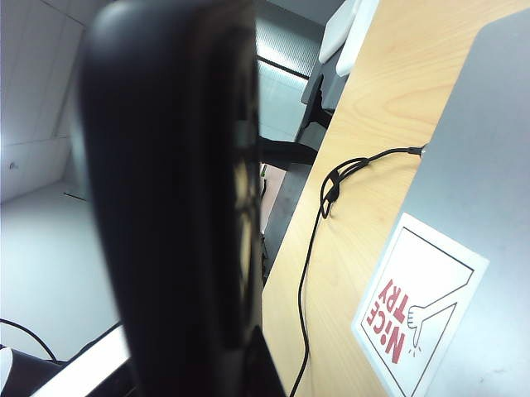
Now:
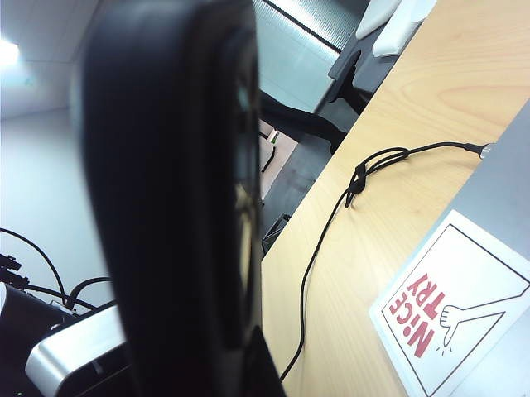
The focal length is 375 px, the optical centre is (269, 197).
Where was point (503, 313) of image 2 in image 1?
[456, 303]
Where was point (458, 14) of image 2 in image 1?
[389, 28]
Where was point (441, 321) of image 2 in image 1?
[409, 323]
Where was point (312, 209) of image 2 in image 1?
[297, 235]
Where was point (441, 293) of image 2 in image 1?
[405, 295]
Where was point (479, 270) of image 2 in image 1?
[431, 266]
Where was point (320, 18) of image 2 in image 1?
[283, 51]
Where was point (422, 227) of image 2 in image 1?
[388, 233]
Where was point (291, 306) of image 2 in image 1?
[291, 336]
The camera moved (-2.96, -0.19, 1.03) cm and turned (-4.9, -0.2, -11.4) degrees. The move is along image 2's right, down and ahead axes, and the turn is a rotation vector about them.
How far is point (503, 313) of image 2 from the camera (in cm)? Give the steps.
Match in image 1: (456, 303)
Lens distortion: small
Corrected for the turn = (456, 303) rotated by (4.9, 0.2, 11.4) degrees = (432, 303)
Shift in x = 432 - 503 = -71 px
Pixels from centre = 432 - 269 = 163 px
Depth = (focal length * move right - pixels from centre * move ahead) / shift = (375 * (-2.96) - 163 * 1.03) / (-71) = (-1110 - 167.89) / (-71) = -1277.89 / (-71) = 18.0 cm
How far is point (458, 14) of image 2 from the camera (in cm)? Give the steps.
Match in image 1: (389, 28)
Lens distortion: small
Corrected for the turn = (389, 28) rotated by (4.9, 0.2, 11.4) degrees = (431, 17)
Shift in x = 431 - 458 = -27 px
Pixels from centre = 431 - 269 = 162 px
Depth = (focal length * move right - pixels from centre * move ahead) / shift = (375 * (-2.96) - 162 * 1.03) / (-27) = (-1110 - 166.86) / (-27) = -1276.86 / (-27) = 47.3 cm
